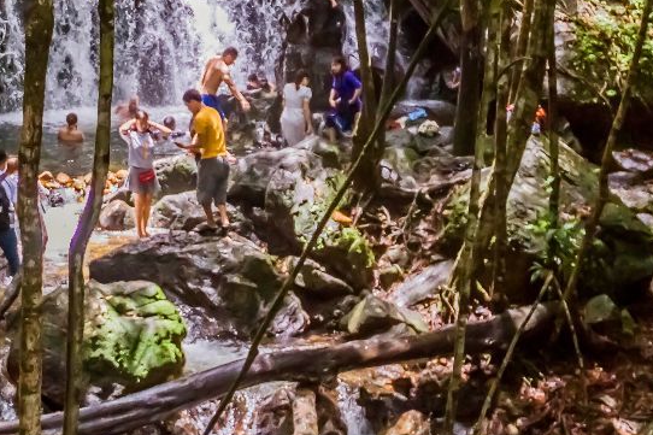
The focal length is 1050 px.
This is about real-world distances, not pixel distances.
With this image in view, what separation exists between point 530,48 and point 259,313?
144 inches

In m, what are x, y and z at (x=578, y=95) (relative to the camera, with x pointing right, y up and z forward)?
(3.23, 1.60, 14.34)

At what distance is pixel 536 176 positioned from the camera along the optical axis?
1124cm

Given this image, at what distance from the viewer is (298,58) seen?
692 inches

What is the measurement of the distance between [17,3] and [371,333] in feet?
35.0

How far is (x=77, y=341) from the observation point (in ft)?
14.3

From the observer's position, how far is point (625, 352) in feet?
30.8

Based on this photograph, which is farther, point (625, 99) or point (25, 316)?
point (625, 99)

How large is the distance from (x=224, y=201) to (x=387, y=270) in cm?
196

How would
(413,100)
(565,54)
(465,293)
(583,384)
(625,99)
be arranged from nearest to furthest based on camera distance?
(465,293) → (625,99) → (583,384) → (565,54) → (413,100)

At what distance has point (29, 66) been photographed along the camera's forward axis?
13.0 ft

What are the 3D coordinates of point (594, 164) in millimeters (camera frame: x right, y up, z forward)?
(3310, 682, 13918)

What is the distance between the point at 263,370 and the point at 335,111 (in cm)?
708

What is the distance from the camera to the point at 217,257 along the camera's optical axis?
10.5 metres

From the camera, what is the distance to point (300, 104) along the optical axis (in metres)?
14.8

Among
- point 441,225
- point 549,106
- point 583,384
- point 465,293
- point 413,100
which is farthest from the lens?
point 413,100

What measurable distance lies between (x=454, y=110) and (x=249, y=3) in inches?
204

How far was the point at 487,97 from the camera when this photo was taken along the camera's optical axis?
15.5ft

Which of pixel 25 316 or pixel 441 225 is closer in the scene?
pixel 25 316

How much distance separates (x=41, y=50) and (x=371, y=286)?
7.06 meters

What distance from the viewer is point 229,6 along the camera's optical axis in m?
18.3

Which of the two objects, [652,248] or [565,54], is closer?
[652,248]

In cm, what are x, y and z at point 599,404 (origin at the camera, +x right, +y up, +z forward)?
(213, -148, 893)
